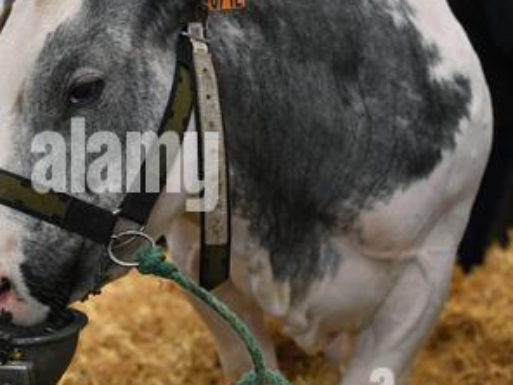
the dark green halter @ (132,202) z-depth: 240 cm
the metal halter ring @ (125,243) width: 7 cm
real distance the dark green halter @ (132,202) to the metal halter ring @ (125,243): 7 cm
